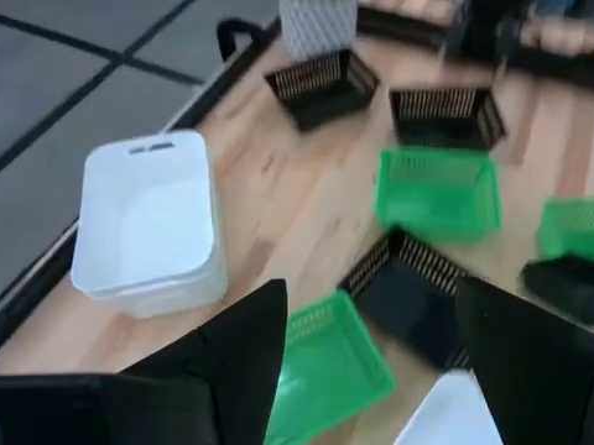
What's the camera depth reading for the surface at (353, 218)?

about 541 millimetres

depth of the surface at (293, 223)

about 544 millimetres

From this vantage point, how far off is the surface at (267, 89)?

about 696 millimetres

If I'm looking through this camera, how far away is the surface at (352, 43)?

about 731 millimetres

